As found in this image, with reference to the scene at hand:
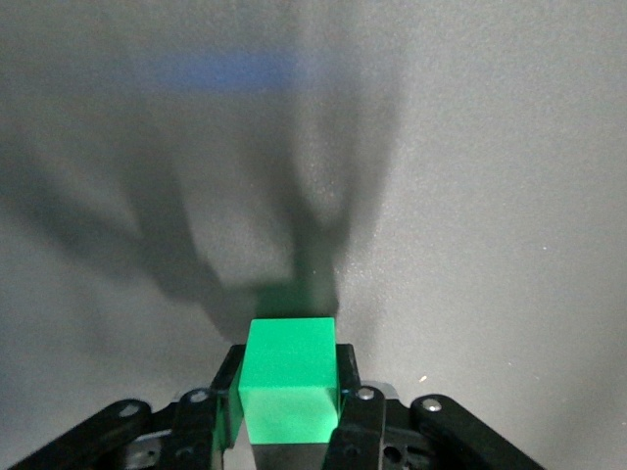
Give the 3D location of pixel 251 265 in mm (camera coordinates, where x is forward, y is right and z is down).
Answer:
(144, -25, 10)

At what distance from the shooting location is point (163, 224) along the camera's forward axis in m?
0.131

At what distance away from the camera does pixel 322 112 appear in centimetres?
11.4

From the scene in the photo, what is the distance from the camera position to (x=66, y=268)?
0.137 meters

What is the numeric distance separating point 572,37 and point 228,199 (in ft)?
0.373

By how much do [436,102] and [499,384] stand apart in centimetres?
15.8

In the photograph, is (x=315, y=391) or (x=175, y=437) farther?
(x=315, y=391)

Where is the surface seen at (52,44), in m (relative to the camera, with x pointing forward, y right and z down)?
(0.098, -0.069, -0.051)

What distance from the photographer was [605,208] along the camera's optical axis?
142 millimetres

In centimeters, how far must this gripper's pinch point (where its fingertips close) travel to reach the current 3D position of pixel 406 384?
6.4

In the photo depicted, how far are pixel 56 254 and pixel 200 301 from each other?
5.3 cm

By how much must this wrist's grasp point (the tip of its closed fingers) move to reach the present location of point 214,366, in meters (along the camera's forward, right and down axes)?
(0.009, -0.037, -0.004)

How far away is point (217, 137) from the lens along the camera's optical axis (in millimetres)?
116

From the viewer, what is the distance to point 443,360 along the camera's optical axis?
0.185 meters

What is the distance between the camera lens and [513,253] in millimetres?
151

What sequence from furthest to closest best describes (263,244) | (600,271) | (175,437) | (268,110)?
1. (600,271)
2. (263,244)
3. (268,110)
4. (175,437)

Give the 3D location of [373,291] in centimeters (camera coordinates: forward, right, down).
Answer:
(15.6, 2.3, 2.1)

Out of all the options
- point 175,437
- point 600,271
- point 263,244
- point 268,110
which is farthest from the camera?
point 600,271

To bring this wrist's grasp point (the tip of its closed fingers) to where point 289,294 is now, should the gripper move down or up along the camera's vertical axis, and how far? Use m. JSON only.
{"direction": "up", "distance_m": 0.040}

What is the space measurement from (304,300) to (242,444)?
10.9cm

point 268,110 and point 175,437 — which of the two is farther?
point 268,110

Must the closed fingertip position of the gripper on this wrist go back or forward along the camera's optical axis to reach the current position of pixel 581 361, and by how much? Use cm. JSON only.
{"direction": "forward", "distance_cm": 3.1}

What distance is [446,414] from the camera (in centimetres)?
10.5

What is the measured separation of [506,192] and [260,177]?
8.7 cm

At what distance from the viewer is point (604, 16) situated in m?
0.106

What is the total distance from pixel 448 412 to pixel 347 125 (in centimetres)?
8.9

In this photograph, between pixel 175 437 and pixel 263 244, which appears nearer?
pixel 175 437
